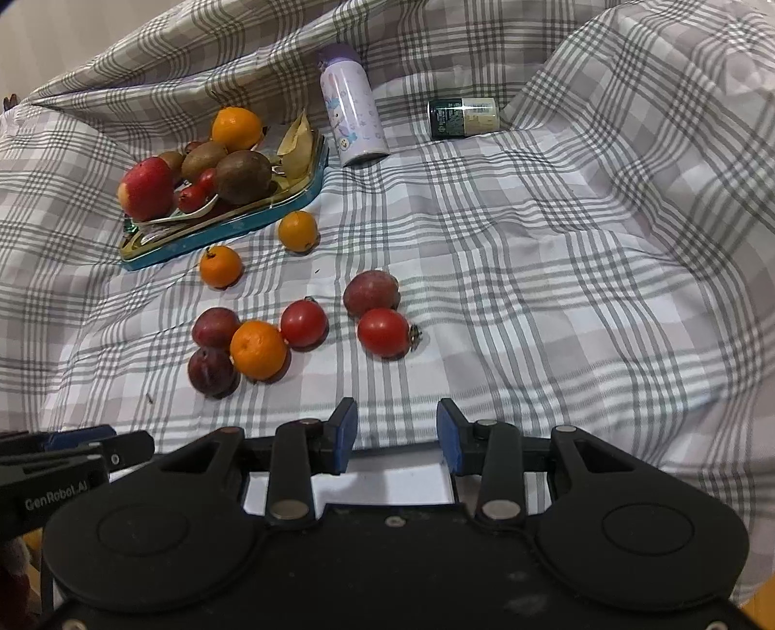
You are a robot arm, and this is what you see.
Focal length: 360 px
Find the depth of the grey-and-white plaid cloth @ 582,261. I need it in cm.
~26.8 centimeters
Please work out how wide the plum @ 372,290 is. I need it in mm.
~27 millimeters
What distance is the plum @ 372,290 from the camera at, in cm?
~25.1 centimeters
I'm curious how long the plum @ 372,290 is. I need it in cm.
~4.1 centimeters
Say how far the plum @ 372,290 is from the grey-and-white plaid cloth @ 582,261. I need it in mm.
~173 millimeters
